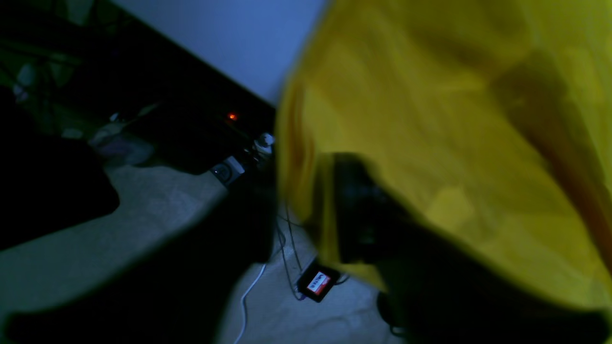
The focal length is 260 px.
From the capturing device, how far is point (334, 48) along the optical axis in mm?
123

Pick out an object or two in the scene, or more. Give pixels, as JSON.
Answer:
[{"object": "T-shirt", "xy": [430, 120]}]

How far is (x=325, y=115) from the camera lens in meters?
0.13

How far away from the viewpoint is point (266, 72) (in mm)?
127

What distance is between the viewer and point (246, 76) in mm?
126

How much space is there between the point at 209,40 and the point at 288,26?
38 millimetres

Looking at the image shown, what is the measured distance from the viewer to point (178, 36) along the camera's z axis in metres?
0.12

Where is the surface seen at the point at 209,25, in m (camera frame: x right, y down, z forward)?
(-0.048, -0.070, 0.121)

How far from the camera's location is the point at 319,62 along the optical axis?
12.2 centimetres

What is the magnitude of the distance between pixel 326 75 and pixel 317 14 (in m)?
0.03

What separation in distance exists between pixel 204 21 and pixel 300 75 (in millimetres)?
51

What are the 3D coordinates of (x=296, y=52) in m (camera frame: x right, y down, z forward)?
(-0.007, -0.059, 0.126)

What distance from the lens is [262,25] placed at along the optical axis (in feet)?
0.40

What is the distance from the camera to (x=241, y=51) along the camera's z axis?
4.89 inches
